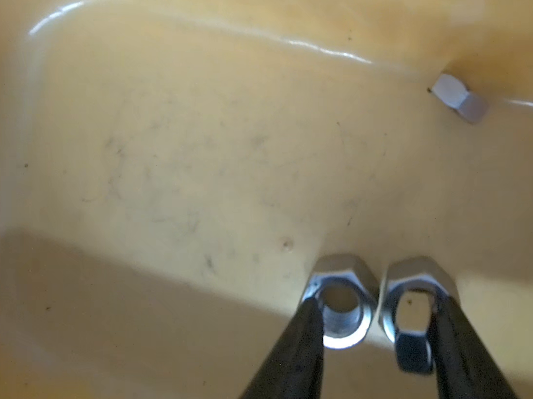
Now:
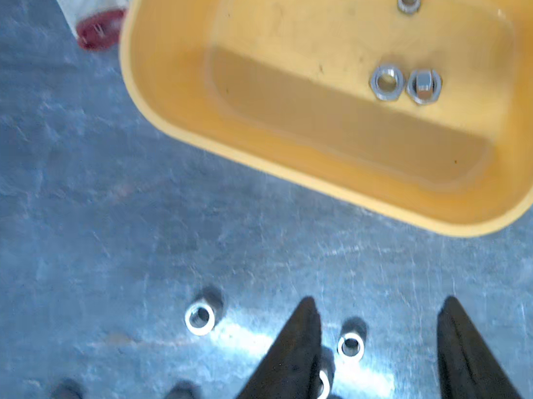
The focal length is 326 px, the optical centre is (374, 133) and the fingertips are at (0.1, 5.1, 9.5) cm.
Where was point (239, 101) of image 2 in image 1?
[65, 334]
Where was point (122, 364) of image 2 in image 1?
out of view
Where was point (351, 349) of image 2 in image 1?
out of view
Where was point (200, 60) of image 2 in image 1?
out of view
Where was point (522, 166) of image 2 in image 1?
out of view
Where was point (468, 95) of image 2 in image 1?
[518, 303]
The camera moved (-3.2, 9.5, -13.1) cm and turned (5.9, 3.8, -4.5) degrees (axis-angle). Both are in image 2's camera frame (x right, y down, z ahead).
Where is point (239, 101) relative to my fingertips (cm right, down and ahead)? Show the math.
Same point in image 1: (65, 334)
Lens distortion: small
Without the rotation = (65, 334) rotated by (-5.9, -3.8, 4.5) degrees = (-23, 371)
Parallax in y = 371 - 101 = 270 px
Pixels from centre = 371 - 133 = 238 px
Depth = (focal length · move down - pixels from centre · move ahead) / parallax = (326 · 9.5 - 238 · (-13.1)) / 270 = (3097 - (-3117.8)) / 270 = 6214.8 / 270 = 23.0 cm
Right of the camera ≈ -9.6 cm
Down from the camera ≈ -2.1 cm
Offset = (right, down, depth) - fingertips = (-9.6, -2.1, 23.0) - (0.1, 5.1, 9.5) = (-9.7, -7.2, 13.5) cm
Between the fingers? no
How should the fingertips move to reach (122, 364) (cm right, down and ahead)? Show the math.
Same point in image 1: out of view, so can't triangulate
Depth ≈ 23.4 cm
Right of the camera ≈ -18.1 cm
Down from the camera ≈ 15.5 cm
Offset = (right, down, depth) - fingertips = (-18.1, 15.5, 23.4) - (0.1, 5.1, 9.5) = (-18.2, 10.4, 13.9) cm
Between the fingers? no
